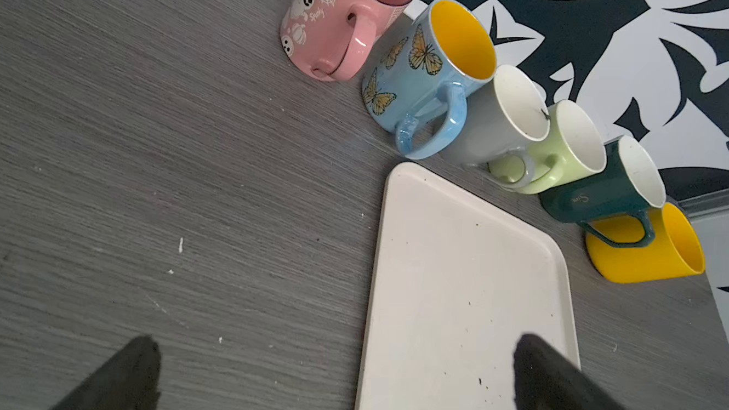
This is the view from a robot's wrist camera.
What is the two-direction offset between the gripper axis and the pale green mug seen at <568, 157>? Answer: right 25.0 centimetres and down 9.1 centimetres
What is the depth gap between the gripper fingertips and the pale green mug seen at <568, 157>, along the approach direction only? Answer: 27.7 centimetres
